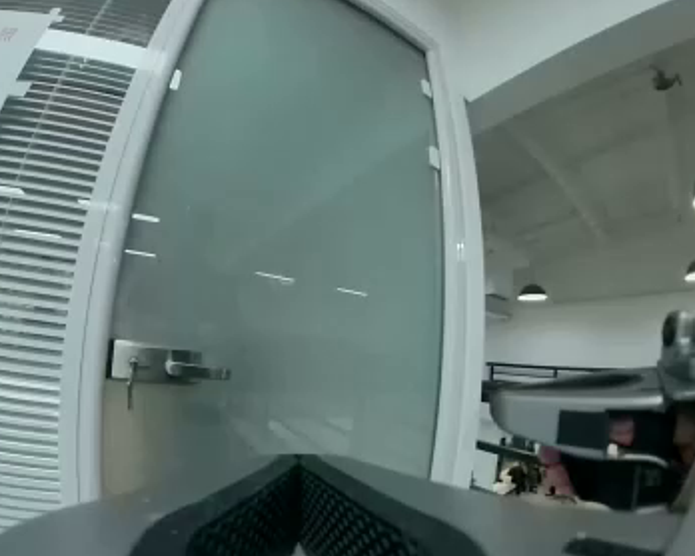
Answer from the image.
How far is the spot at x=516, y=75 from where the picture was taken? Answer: 96.5 centimeters
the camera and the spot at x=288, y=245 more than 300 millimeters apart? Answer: yes
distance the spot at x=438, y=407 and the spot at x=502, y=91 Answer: 114.2 centimeters
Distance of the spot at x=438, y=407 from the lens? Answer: 84.0 centimeters
